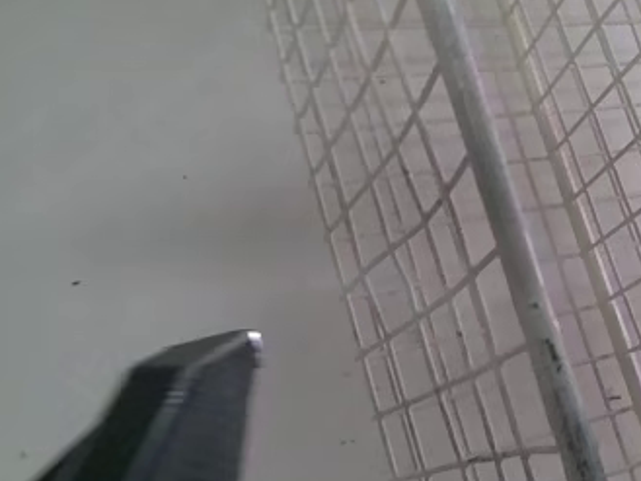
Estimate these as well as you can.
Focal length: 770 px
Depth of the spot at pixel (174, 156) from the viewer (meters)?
0.186 meters

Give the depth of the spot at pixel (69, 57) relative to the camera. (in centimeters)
19.0 centimeters

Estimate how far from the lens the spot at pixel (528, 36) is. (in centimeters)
21.9 centimeters

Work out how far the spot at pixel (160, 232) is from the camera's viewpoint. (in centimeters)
17.8 centimeters

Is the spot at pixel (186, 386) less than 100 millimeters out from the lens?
yes

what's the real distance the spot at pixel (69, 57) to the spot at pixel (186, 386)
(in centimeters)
13.3 centimeters

